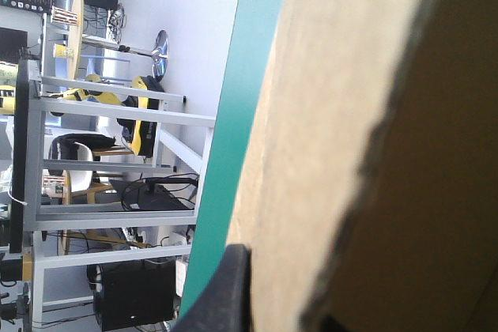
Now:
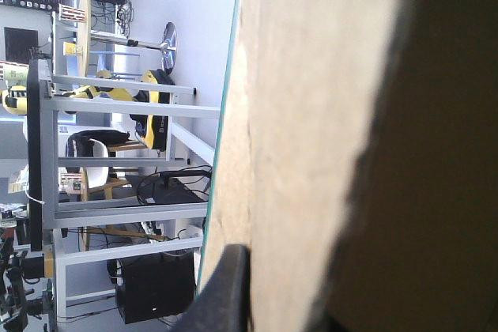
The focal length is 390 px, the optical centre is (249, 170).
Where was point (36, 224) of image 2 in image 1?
[17, 225]
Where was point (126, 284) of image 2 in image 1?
[105, 290]
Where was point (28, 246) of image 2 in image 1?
[6, 248]
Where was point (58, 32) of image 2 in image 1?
[49, 34]
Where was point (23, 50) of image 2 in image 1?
[10, 50]
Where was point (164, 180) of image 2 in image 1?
[149, 186]
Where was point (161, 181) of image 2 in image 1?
[146, 187]
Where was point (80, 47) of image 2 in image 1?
[70, 50]
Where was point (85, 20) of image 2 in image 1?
[78, 23]
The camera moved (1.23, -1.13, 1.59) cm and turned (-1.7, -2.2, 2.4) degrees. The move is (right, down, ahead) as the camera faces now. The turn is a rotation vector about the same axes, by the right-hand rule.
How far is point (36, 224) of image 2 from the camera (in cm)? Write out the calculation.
Same point in image 1: (17, 225)
Lens distortion: small
Without the rotation = (17, 225) rotated by (1.7, 2.2, -2.4) degrees = (40, 221)
Parallax in x = 40 - 36 = 4 px, too small to triangulate
Depth: about 224.7 cm
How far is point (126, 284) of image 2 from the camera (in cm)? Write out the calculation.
Same point in image 1: (105, 290)
Lens distortion: small
Without the rotation = (105, 290) rotated by (1.7, 2.2, -2.4) degrees = (128, 281)
Parallax in y = 281 - 284 = -3 px, too small to triangulate
Depth: about 283.7 cm
